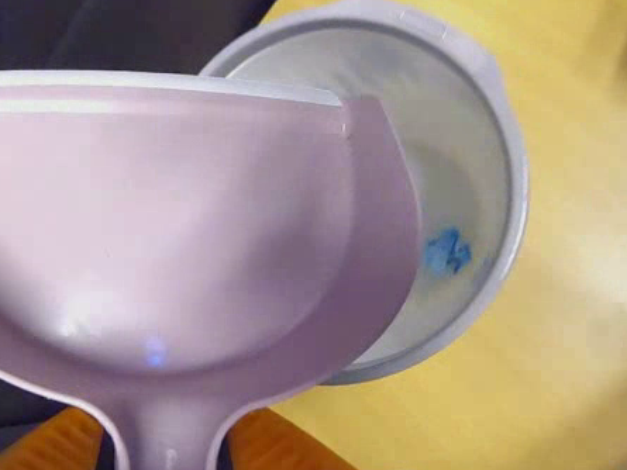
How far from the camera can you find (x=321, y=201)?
17.0 centimetres

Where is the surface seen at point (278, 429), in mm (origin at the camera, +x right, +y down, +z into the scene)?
(-6, 61, 115)

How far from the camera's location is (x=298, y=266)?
0.525ft

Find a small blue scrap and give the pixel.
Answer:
(448, 252)

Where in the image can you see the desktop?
(609, 308)

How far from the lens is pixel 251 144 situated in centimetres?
16.2

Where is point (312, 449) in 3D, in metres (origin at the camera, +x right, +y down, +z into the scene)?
(0.004, 0.062, 0.105)

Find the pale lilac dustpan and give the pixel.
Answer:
[137,238]

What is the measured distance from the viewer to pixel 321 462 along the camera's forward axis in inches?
3.91

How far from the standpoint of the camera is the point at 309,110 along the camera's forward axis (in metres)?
0.17

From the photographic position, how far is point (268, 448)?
0.10 meters

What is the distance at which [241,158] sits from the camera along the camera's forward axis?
0.524ft

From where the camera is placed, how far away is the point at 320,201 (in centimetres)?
16.9

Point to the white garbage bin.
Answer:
(468, 140)

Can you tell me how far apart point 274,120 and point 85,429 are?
0.14 meters
